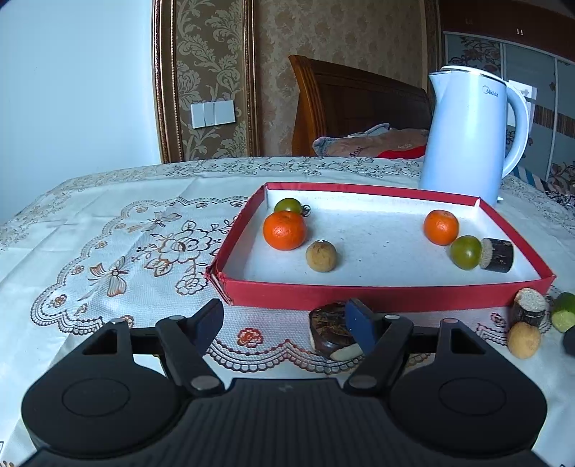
1. Work out how far pixel (161, 179) is from the camera's viewpoint.
499 mm
2. Work out how far pixel (334, 190) is from the camera's viewpoint.
344 mm
3. Work out how far pixel (429, 149) is from the camera's viewpoint.
386 mm
4. Work out how far pixel (267, 61) is from the camera's viewpoint.
993 mm
5. Work out how far pixel (153, 389) is from the camera's viewpoint.
53 mm
6. Work out how far pixel (262, 109) is from the camera's viewpoint.
1079 mm
